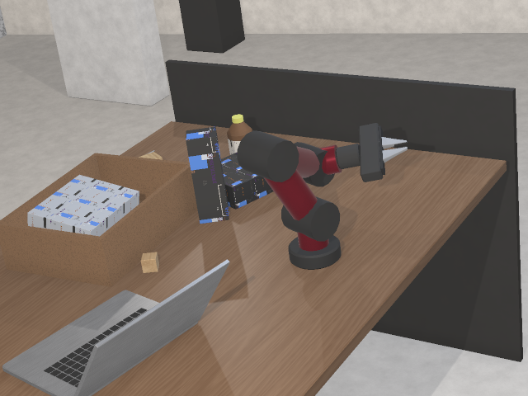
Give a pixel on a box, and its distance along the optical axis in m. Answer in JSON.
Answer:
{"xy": [207, 175], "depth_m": 2.611}

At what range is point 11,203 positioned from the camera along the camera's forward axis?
445.8 cm

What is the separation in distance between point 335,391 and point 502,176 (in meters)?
0.755

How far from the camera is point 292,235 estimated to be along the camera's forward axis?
2553 mm

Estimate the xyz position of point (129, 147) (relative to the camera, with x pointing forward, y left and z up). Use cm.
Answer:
(483.6, 59.1, 22.2)

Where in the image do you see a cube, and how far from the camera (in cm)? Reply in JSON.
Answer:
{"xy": [149, 262], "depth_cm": 246.7}

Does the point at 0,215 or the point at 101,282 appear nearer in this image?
the point at 101,282

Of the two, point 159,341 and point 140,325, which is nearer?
point 140,325

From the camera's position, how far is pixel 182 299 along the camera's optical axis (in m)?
2.062

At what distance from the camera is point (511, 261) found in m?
2.934

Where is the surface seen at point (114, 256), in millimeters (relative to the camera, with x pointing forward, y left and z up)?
(2440, 331, -131)

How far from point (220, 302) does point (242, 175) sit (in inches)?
19.80

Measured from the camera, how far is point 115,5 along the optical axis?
5.095m

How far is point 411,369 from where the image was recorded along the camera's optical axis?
3098 mm

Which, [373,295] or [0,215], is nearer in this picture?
[373,295]

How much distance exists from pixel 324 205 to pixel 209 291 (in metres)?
0.347

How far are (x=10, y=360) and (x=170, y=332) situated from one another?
32.9cm

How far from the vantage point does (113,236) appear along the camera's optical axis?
7.971 feet

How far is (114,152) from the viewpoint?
15.768 feet
